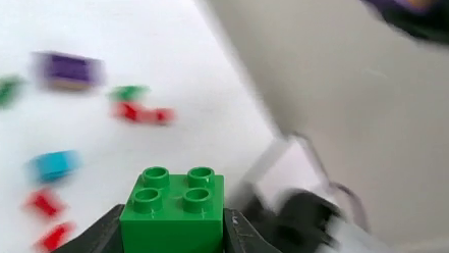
Question: If you numbered the green brick at [172, 215] and the small purple studded plastic brick at [66, 70] from right to left, which would get number 1: the green brick at [172, 215] or the small purple studded plastic brick at [66, 70]?
Answer: the green brick

Question: Suppose both were swapped for identical balls at the same spots. Which ball would appear larger, the green brick at [172, 215] or the small purple studded plastic brick at [66, 70]?
Answer: the green brick

Question: Would an on-camera flash light the green brick at [172, 215] more strongly than the small purple studded plastic brick at [66, 70]?
Answer: yes

